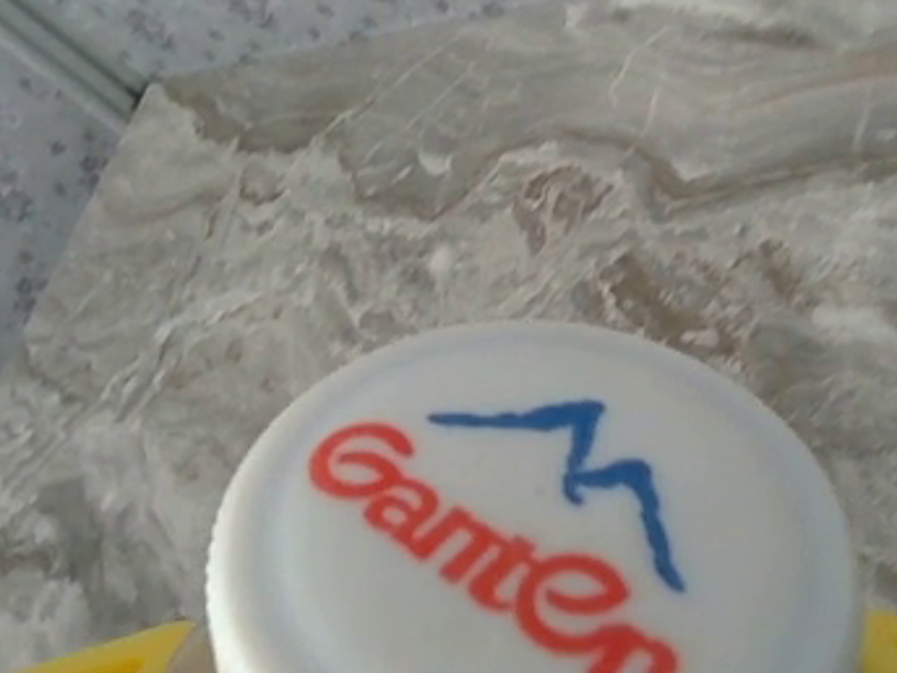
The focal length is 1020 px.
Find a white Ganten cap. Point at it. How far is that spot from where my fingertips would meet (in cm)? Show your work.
Where the fingertips would meet: at (513, 668), depth ≈ 9.3 cm
White Ganten cap: at (535, 614), depth ≈ 6.2 cm
Forward = object depth - fingertip depth = 6.2 - 9.3 = -3.1 cm
Right of the fingertips ≈ 0.1 cm
Down from the fingertips ≈ -1.5 cm
Total distance = √(forward² + right² + down²) = √((-3.1)² + 0.1² + (-1.5)²) = 3.4 cm
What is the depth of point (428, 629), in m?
0.06
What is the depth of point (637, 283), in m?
0.45
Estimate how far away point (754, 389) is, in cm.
39.6
